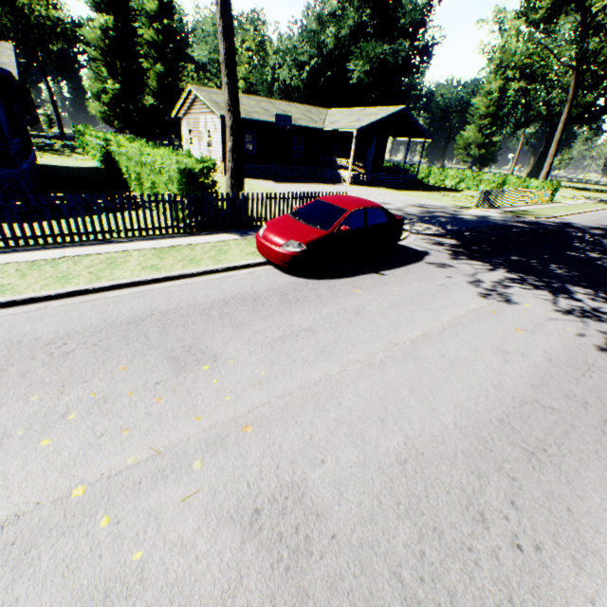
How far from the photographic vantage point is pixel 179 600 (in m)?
2.18

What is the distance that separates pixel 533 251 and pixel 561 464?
1098 cm

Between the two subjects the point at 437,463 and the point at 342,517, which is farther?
the point at 437,463

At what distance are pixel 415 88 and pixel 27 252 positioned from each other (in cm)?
9788

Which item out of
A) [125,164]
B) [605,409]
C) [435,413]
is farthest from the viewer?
[125,164]

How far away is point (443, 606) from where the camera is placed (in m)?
2.27

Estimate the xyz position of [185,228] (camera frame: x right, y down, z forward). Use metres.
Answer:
(-3.94, -2.51, 10.12)

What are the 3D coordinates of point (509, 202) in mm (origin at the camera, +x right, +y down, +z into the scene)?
(16068, -7868, 23641)

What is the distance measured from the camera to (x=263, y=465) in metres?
3.14

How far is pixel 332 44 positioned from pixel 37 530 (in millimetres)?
52453

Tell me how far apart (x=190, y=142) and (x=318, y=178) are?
13.4 m

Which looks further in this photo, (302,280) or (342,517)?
(302,280)

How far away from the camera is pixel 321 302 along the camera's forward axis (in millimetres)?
6555

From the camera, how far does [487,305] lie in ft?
23.2

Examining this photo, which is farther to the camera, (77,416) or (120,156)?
(120,156)

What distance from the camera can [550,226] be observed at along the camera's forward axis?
17281 mm

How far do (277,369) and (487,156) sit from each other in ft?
300

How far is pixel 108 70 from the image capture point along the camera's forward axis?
140ft

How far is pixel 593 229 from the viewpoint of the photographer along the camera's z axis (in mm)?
17359

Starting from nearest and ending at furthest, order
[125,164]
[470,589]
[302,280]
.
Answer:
1. [470,589]
2. [302,280]
3. [125,164]

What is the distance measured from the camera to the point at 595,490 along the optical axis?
320 centimetres

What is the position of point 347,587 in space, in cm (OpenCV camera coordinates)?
(34, 217, 232)

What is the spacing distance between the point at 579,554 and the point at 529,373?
2.78m
